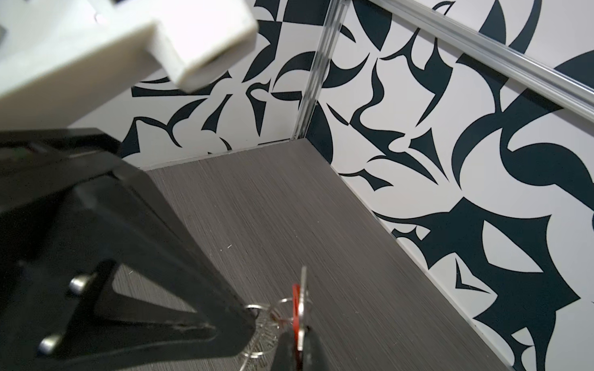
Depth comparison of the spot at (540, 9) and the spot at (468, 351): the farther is the spot at (468, 351).
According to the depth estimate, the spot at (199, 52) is 8 cm from the camera.
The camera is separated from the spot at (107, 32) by 7 cm.
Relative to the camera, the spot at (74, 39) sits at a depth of 7 cm.
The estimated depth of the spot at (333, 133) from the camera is 81 cm.
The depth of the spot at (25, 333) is 8 cm.
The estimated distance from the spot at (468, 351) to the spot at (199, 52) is 67 cm.
